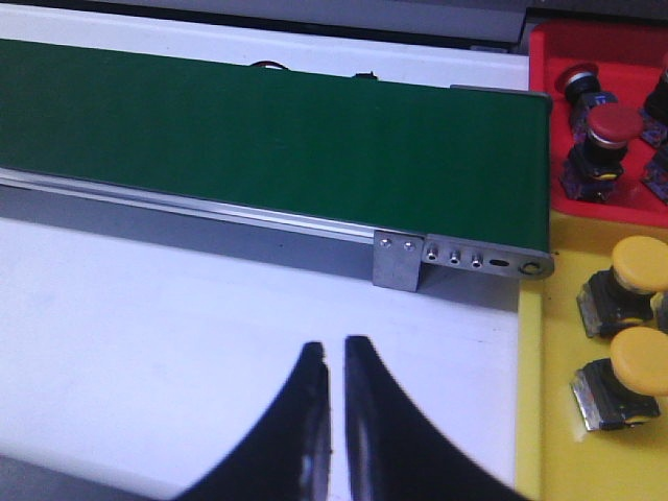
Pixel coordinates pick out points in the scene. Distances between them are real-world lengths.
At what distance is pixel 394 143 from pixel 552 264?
0.140 meters

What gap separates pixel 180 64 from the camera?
1.484 feet

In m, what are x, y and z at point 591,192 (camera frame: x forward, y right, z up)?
(0.413, 0.208, 0.037)

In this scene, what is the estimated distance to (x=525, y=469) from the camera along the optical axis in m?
0.292

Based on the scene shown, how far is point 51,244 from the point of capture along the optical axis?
0.435 metres

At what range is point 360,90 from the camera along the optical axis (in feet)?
1.376

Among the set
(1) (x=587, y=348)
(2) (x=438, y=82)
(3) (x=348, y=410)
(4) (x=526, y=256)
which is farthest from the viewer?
(2) (x=438, y=82)

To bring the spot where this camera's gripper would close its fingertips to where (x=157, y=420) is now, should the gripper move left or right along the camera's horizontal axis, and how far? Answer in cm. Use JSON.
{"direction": "left", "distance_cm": 11.8}

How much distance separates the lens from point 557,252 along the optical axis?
0.401 metres

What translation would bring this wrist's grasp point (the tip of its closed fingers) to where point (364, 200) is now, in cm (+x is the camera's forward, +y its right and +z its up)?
(23.7, 2.1, 5.8)

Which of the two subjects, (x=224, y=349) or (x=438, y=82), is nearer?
(x=224, y=349)

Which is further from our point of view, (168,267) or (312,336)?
(168,267)

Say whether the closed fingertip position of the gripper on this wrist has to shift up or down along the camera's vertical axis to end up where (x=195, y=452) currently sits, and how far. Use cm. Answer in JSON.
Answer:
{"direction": "down", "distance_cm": 10.4}

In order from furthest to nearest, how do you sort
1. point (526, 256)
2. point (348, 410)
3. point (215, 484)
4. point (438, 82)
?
point (438, 82) → point (526, 256) → point (348, 410) → point (215, 484)

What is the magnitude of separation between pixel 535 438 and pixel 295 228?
0.198m

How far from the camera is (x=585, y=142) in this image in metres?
0.397

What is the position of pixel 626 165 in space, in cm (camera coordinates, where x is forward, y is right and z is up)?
(44.9, 25.7, 6.3)

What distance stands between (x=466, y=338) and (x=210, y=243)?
21.6cm

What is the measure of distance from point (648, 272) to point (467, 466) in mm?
287

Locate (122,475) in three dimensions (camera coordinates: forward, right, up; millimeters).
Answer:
(323, -130, -148)

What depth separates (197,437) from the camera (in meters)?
0.334

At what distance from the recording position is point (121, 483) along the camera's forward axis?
320 millimetres

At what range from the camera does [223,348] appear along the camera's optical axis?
37.0 centimetres

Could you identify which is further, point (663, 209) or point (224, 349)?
point (663, 209)

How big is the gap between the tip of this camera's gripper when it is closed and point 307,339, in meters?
0.258

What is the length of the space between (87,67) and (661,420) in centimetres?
51.6
